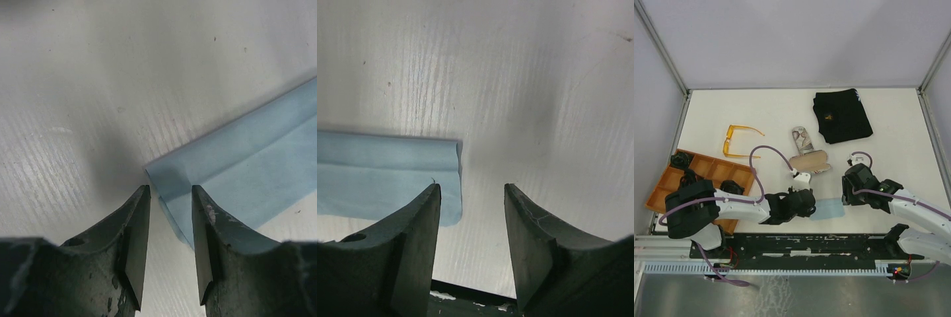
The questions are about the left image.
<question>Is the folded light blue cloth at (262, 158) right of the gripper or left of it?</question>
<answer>right</answer>
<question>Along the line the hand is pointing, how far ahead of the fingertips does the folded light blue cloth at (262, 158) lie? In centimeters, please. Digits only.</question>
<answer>2.6</answer>
